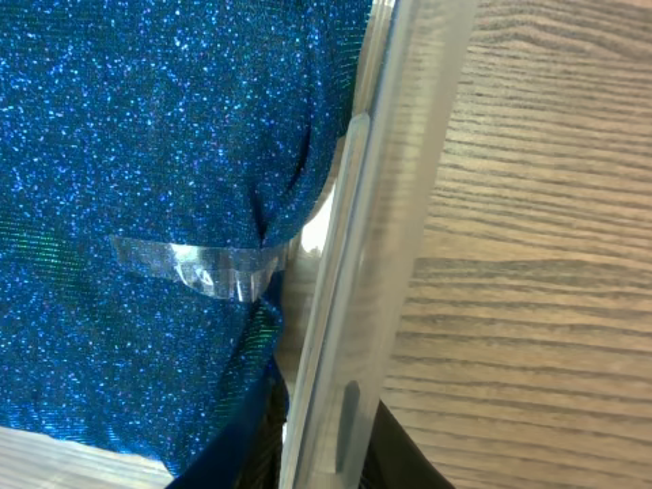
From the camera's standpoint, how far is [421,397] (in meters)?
0.204

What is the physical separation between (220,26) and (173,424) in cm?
15.4

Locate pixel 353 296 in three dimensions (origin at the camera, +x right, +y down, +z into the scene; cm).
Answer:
(1.2, 2.3, 19.7)

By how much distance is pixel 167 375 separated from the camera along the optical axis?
171 mm

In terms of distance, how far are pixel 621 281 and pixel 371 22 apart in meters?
0.146

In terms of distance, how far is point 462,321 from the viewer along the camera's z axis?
0.196 m

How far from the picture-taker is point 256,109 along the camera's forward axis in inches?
6.65

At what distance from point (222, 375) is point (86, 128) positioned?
0.112 metres

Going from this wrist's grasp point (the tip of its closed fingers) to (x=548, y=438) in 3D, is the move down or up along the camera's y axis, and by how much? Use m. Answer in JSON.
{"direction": "down", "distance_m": 0.053}

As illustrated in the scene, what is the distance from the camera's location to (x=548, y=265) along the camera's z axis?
0.618 feet

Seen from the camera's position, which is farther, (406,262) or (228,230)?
(406,262)

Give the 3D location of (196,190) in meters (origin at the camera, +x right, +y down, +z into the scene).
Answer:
(-0.050, -0.021, 0.170)

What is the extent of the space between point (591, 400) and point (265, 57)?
0.653ft

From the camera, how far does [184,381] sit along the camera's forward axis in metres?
0.171

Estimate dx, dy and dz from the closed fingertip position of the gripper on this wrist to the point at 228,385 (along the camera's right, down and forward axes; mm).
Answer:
(-34, 20, 74)

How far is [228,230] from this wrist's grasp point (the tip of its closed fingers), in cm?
9.3

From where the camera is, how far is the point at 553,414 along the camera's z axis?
199 mm

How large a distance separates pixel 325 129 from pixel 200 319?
0.089 meters

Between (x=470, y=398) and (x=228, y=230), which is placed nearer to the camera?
(x=228, y=230)

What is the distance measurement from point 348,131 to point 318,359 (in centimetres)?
10.3

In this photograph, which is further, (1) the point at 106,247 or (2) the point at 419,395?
(2) the point at 419,395

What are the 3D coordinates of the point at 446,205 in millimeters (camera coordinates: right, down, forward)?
(51, -16, 188)

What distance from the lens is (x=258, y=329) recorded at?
0.585ft

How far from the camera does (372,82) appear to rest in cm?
17.6

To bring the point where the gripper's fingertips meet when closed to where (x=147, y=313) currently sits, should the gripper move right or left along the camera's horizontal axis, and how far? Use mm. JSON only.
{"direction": "left", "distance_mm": 68}
